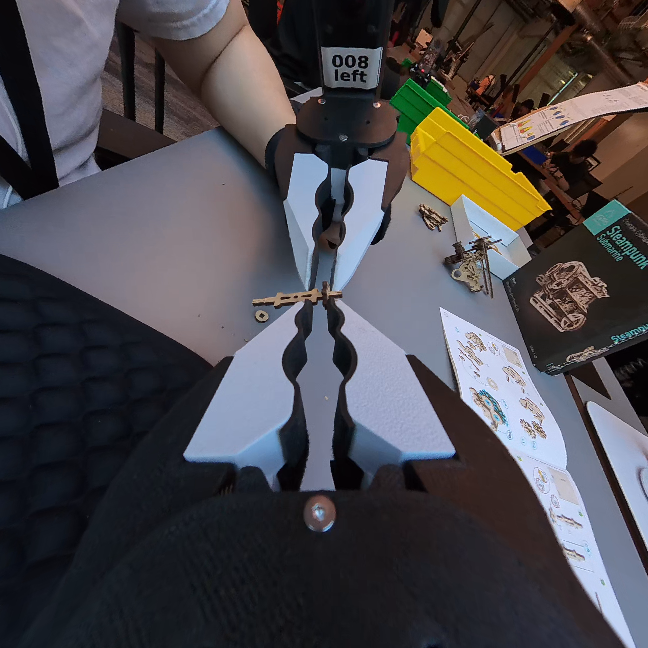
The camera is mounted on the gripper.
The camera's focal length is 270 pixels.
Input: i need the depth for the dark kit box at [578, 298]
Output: 0.354 metres.
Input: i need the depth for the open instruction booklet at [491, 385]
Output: 0.288 metres.
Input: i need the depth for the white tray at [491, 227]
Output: 0.608 metres.
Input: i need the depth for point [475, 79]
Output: 4.881 metres.
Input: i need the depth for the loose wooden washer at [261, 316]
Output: 0.210 metres.
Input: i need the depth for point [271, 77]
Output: 0.305 metres.
